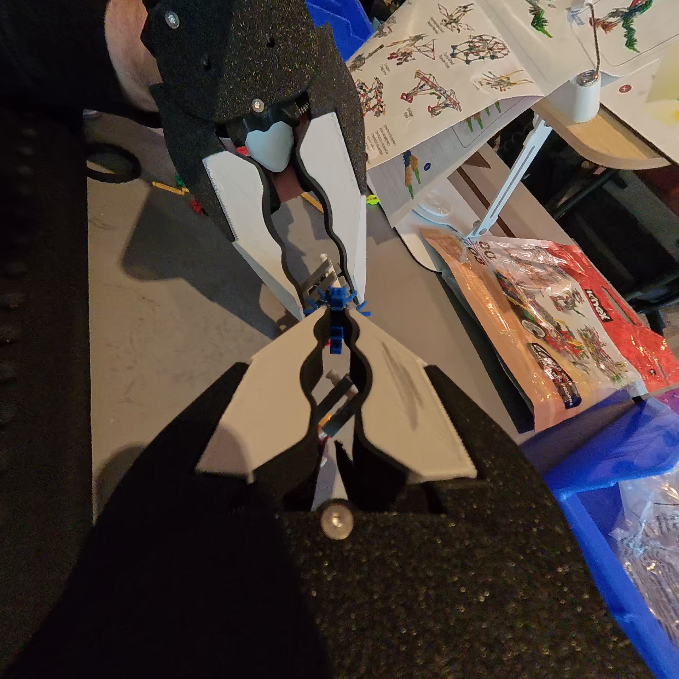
1. distance from camera to the point at (27, 459) in centimeters? Use a full sentence.
The depth of the point at (27, 459) is 12.8 cm.
2. Can you tell if the point at (14, 221) is closer to the camera than the point at (375, 367)? Return a boolean.
False
3. Does the gap between the lens and the point at (242, 275) exceed 60 cm? Return a boolean.
False
4. At what distance from the camera does the point at (412, 121) appear in centimeters? Use a full sentence.
The picture puts the point at (412, 121) at a depth of 21.6 cm.
5. Please compare the point at (384, 382) and the point at (243, 301) and say which is nearer to the camera. Use a full sentence.
Checking the point at (384, 382) against the point at (243, 301), the one with less depth is the point at (384, 382).
6. Please compute the straight-line distance between the point at (243, 301) and the point at (375, 367). In centimeters, please. Use a full sentence.
As the crow flies, the point at (243, 301) to the point at (375, 367) is 16.5 cm.
